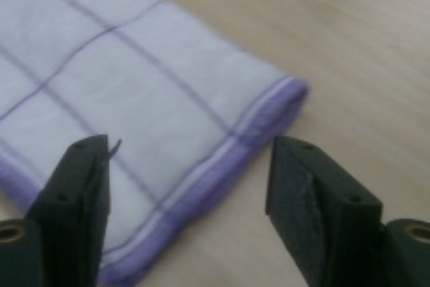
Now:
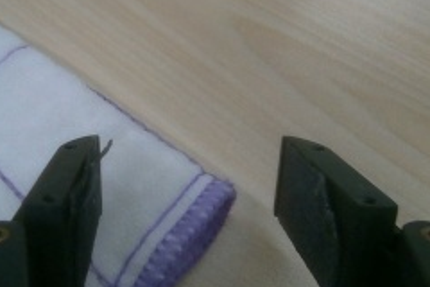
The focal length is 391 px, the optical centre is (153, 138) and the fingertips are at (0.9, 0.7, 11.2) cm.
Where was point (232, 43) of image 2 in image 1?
[302, 13]
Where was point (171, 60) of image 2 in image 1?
[259, 21]
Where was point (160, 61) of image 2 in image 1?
[251, 22]
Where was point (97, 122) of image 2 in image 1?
[214, 45]
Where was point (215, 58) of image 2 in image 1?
[291, 21]
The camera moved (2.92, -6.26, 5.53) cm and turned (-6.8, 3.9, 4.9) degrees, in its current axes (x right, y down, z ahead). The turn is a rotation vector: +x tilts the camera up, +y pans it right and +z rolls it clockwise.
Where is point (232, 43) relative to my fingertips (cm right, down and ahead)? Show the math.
Match in image 1: (302, 13)
Lens distortion: small
Corrected for the turn = (302, 13) rotated by (6.8, -3.9, -4.9) degrees = (265, -49)
Parallax in y = -49 - 43 = -92 px
Pixels from centre = -49 - 138 = -187 px
Depth = (focal length * move down - pixels from centre * move ahead) / parallax = (391 * (-6.26) - (-187) * 5.53) / (-92) = (-2447.66 - (-1034.11)) / (-92) = -1413.55 / (-92) = 15.4 cm
Right of the camera = (x - centre x) * depth / focal length = (232 - 153) * 15.4 / 391 = 3.1 cm
Down from the camera = (y - centre y) * depth / focal length = (43 - 138) * 15.4 / 391 = -3.7 cm
Offset = (right, down, depth) - fingertips = (3.1, -3.7, 15.4) - (0.9, 0.7, 11.2) = (2.2, -4.4, 4.2) cm
Would closing now pinch that exact spot? no
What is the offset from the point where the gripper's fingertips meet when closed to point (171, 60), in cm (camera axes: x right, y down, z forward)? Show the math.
Match in image 1: (259, 21)
Lens distortion: small
Corrected for the turn = (259, 21) rotated by (6.8, -3.9, -4.9) degrees = (222, -37)
Parallax in y = -37 - 60 = -97 px
Pixels from centre = -37 - 138 = -175 px
Depth = (focal length * move down - pixels from centre * move ahead) / parallax = (391 * (-6.26) - (-175) * 5.53) / (-97) = (-2447.66 - (-967.75)) / (-97) = -1479.91 / (-97) = 15.3 cm
Right of the camera = (x - centre x) * depth / focal length = (171 - 153) * 15.3 / 391 = 0.7 cm
Down from the camera = (y - centre y) * depth / focal length = (60 - 138) * 15.3 / 391 = -3.1 cm
Offset = (right, down, depth) - fingertips = (0.7, -3.1, 15.3) - (0.9, 0.7, 11.2) = (-0.2, -3.8, 4.1) cm
Would closing now pinch that exact spot? no
